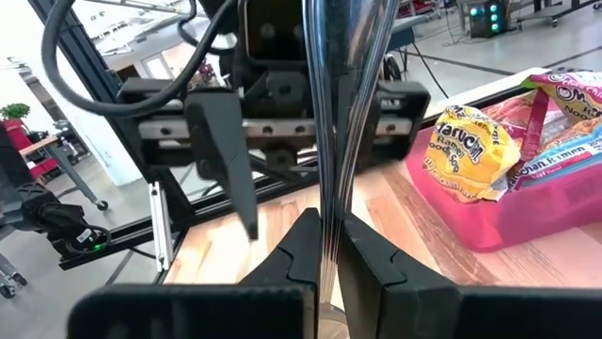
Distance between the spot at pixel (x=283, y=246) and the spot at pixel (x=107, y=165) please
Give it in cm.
I'd say 429.8 cm.
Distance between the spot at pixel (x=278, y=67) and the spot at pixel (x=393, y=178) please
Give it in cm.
I'd say 33.7 cm.
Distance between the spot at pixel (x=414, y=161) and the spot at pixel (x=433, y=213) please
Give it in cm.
I'd say 7.0 cm.
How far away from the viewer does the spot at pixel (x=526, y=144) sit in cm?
It's about 30.7 cm away.
